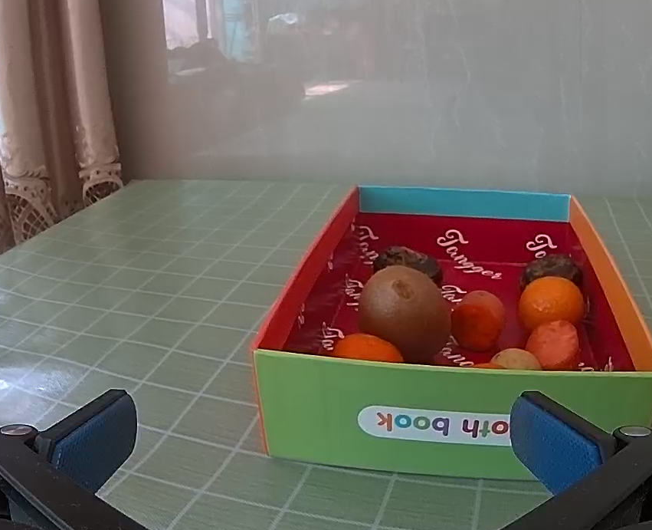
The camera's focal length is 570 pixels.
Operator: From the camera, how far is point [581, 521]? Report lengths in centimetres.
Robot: 6.7
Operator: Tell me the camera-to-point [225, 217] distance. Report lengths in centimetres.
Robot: 55.2
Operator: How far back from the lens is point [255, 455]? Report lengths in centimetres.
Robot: 24.2
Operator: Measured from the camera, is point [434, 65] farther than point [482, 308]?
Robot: yes
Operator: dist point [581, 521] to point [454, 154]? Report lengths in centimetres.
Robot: 59.4
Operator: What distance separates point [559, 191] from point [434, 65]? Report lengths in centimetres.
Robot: 19.8
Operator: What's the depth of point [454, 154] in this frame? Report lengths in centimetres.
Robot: 62.8
